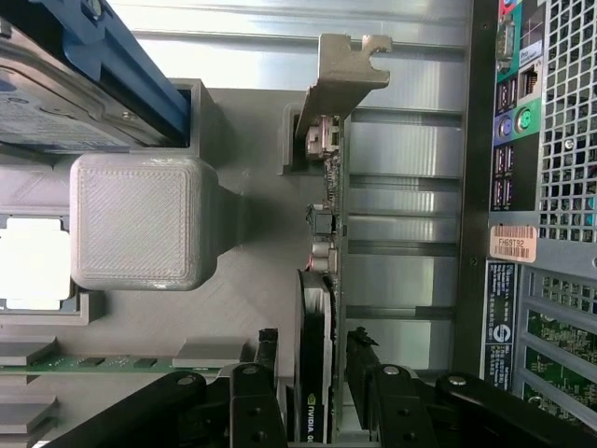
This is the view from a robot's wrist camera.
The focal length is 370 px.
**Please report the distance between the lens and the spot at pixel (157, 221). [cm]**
7.4cm

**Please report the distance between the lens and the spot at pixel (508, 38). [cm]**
19.1cm

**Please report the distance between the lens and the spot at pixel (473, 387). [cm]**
9.4cm

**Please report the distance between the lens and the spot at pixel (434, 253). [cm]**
22.5cm

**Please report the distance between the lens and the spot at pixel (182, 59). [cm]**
21.8cm

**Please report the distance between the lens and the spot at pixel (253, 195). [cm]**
21.5cm

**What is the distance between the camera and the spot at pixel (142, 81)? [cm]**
12.4cm

